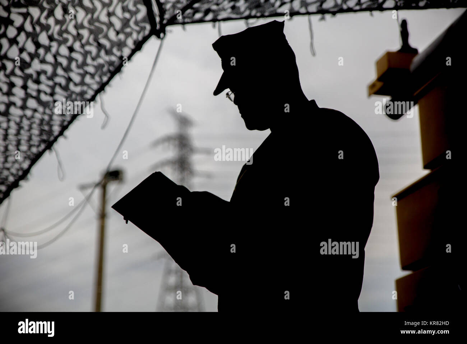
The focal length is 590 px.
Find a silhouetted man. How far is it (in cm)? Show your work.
Location: (280, 194)
Opposite edges: (278, 308), (280, 23)
Span in pixels = sqrt((280 - 278)**2 + (308 - 23)**2) = 285 px
Actual span ~ 77.0 cm
Distance = focal length * actual span / span in pixels = 590 * 77.0 / 285 = 159.4 cm
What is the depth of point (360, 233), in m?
1.576
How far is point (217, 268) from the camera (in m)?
1.624
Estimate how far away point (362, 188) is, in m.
1.592
